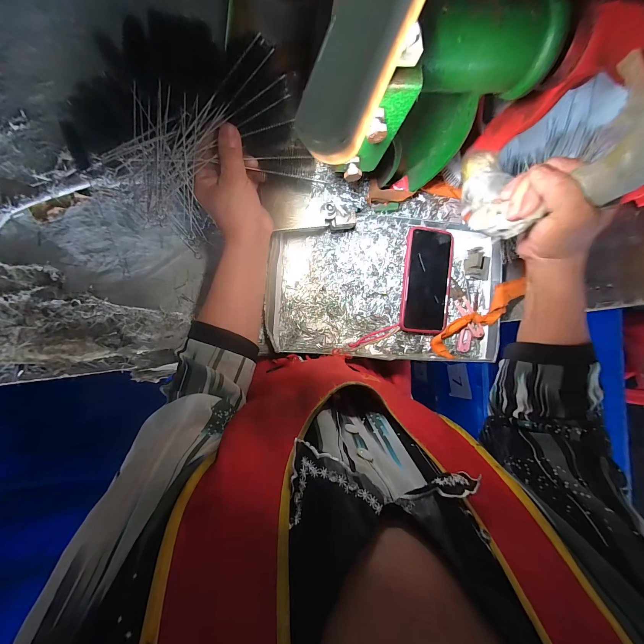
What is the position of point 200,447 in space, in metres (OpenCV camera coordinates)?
(-0.096, 0.099, 0.223)

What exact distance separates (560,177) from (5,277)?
627 millimetres

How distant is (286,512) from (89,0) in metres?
0.663

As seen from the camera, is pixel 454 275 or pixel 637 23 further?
pixel 454 275

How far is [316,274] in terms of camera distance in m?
0.430

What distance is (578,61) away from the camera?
22.4 cm

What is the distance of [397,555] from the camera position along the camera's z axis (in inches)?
6.07

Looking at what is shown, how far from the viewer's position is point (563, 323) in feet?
0.883

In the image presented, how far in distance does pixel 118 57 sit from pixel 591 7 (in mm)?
411

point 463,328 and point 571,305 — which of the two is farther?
point 463,328

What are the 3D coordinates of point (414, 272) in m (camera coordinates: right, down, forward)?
(0.142, -0.077, 0.434)

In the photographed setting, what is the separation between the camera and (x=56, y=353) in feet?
1.233

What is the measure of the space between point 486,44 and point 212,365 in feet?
1.146

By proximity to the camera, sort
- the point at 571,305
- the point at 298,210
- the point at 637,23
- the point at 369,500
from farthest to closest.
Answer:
the point at 298,210 > the point at 571,305 > the point at 637,23 > the point at 369,500

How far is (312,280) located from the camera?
0.430m

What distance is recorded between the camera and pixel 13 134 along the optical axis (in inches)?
14.61

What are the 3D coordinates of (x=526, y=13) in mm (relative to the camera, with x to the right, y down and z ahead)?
(145, -218, 200)

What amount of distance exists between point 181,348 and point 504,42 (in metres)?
0.378

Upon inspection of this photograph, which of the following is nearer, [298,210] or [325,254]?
[298,210]

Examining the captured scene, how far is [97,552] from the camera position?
0.160 meters

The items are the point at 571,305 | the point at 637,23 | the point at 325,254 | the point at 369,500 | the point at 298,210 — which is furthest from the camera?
the point at 325,254

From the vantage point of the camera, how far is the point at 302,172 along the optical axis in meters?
0.355

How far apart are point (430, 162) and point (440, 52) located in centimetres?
17.8
